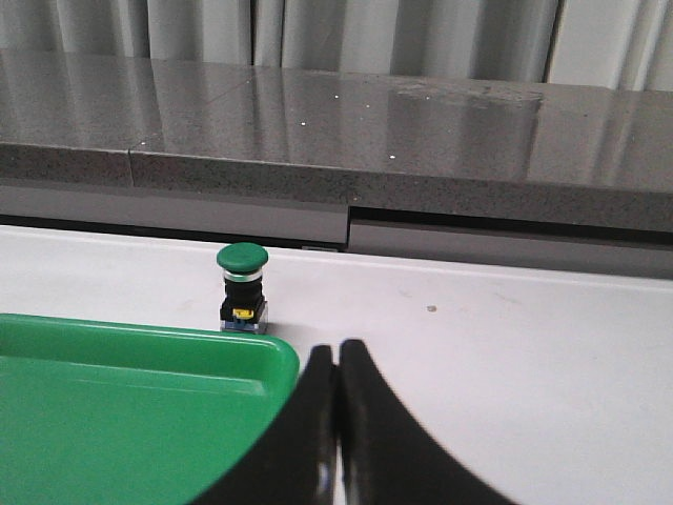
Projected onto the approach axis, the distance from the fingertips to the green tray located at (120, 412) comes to 17.9cm.
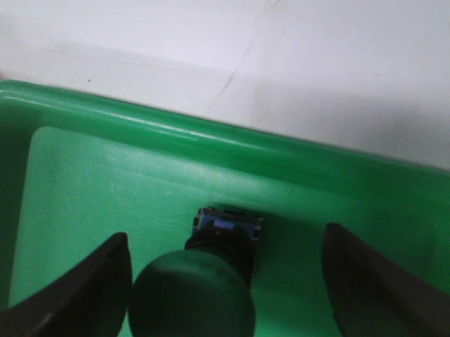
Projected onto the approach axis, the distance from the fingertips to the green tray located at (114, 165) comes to 7.4cm.
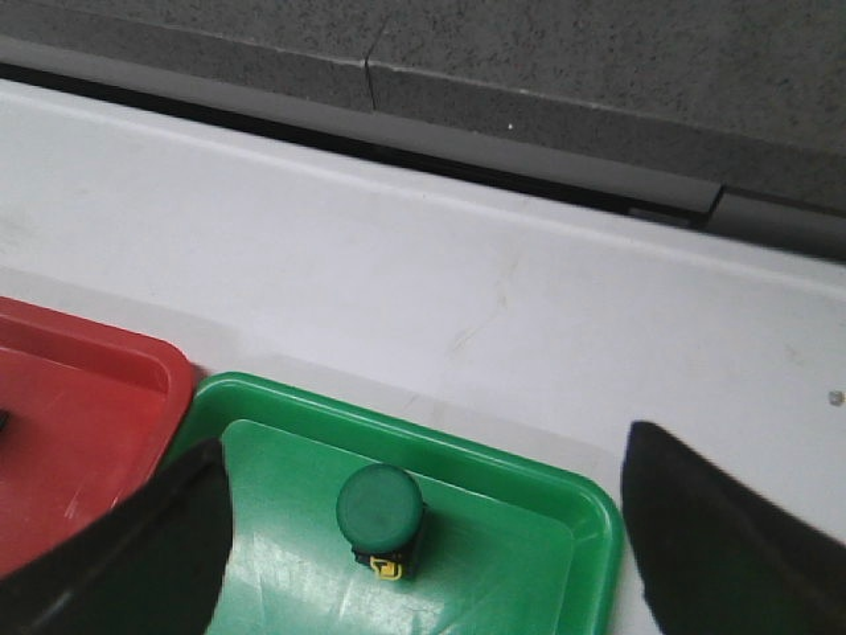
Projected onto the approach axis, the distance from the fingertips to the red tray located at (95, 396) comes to 25.9cm.
